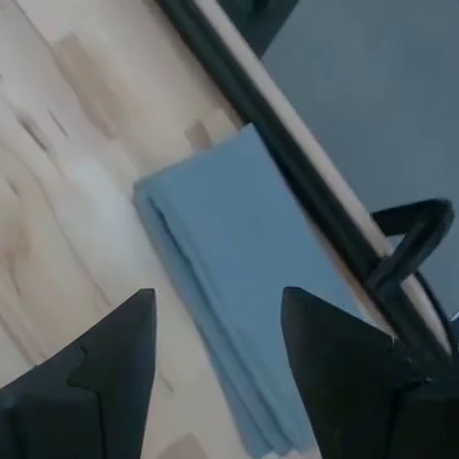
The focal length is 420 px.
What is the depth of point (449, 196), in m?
1.346
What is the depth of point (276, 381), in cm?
31.1
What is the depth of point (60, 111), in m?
0.324
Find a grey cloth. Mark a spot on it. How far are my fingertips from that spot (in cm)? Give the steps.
Where the fingertips would meet: at (222, 302), depth ≈ 10.9 cm
Grey cloth: at (235, 242), depth ≈ 31.5 cm
Ahead = object depth - fingertip depth = 31.5 - 10.9 = 20.6 cm
Right of the fingertips ≈ 2.9 cm
Down from the fingertips ≈ -1.0 cm
Total distance = sqrt(ahead^2 + right^2 + down^2) = sqrt(20.6^2 + 2.9^2 + (-1.0)^2) = 20.8 cm
